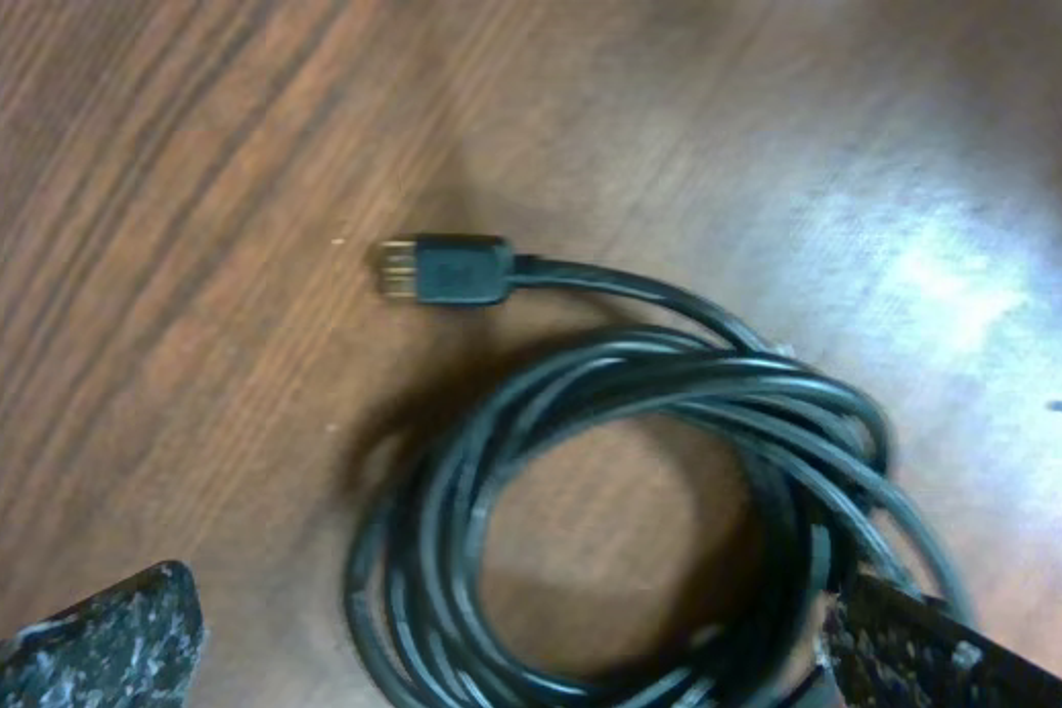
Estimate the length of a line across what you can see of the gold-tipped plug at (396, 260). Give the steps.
True size: about 1.3 cm
Edge pixels: (396, 240), (396, 297)
Size in the image = 297 - 240 = 57 px
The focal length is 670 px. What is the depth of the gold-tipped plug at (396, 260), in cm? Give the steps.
Distance from the camera = focal length * true size / size in the image = 670 * 1.3 / 57 = 15.3 cm
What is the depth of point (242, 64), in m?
0.139
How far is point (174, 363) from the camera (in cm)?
14.7
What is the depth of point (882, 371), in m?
0.184
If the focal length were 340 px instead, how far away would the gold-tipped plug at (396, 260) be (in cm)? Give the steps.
Distance from the camera = focal length * true size / size in the image = 340 * 1.3 / 57 = 7.8 cm
